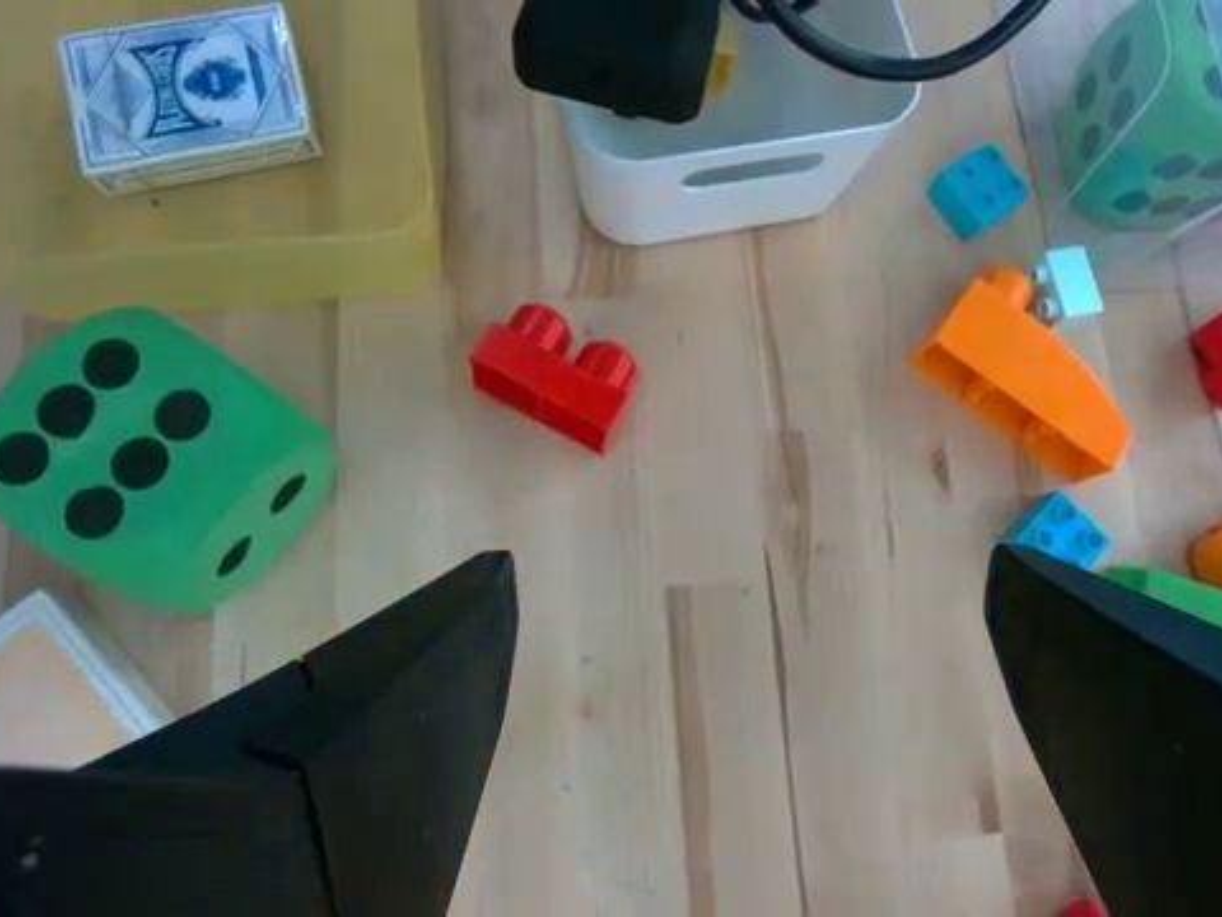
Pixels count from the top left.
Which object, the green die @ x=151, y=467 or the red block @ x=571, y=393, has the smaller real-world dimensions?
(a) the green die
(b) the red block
b
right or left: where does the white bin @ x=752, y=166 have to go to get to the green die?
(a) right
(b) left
b
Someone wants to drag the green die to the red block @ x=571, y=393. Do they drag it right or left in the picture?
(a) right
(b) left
a
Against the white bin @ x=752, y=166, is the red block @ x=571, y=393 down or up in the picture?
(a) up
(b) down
b
